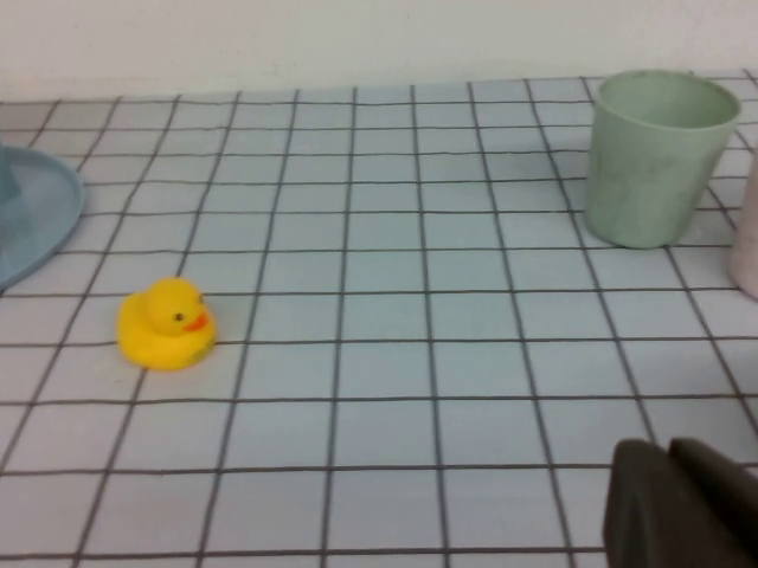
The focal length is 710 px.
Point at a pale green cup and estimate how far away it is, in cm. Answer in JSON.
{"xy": [656, 157], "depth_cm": 35.7}
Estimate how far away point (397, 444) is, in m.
0.304
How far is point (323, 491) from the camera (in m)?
0.287
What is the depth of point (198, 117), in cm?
51.9
